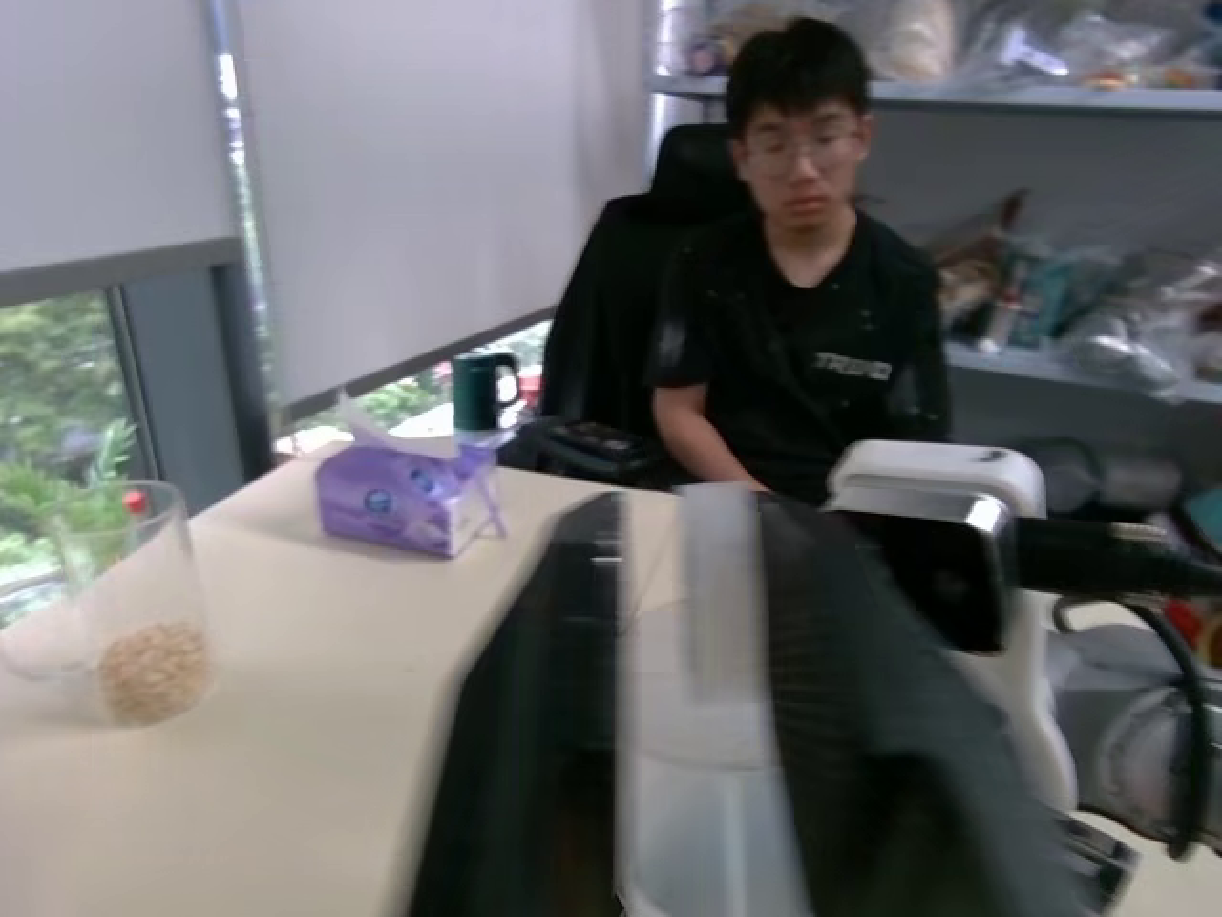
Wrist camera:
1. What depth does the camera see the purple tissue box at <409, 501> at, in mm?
558mm
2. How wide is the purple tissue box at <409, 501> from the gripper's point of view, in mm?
74mm
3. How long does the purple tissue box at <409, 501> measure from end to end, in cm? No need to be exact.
13cm
